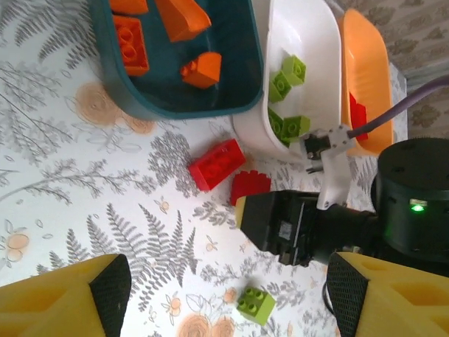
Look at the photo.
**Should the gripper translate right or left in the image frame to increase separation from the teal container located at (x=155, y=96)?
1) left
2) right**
2

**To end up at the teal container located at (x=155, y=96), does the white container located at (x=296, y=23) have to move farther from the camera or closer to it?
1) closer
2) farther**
1

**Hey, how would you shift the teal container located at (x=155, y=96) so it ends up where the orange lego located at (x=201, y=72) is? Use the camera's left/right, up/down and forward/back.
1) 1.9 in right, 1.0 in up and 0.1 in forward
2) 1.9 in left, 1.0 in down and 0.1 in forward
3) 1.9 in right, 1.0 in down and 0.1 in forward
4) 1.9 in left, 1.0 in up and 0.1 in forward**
1

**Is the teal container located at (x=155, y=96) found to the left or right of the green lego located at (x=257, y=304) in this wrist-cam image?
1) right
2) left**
2

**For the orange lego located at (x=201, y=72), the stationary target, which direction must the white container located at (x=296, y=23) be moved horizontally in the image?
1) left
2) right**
1

